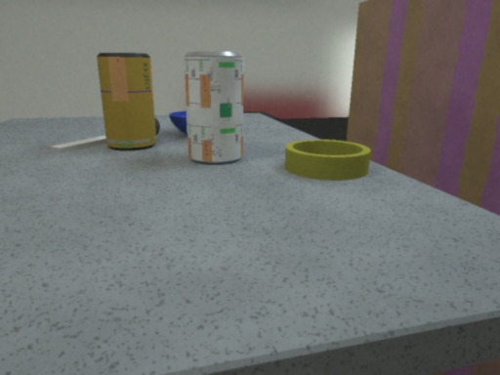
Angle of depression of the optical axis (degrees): 18
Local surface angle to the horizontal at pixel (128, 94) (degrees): 90
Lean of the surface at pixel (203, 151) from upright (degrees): 0
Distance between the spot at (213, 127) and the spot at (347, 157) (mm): 147
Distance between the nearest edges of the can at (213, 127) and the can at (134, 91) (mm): 74
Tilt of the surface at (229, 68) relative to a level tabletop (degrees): 90
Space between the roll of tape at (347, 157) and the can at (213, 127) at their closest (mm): 53
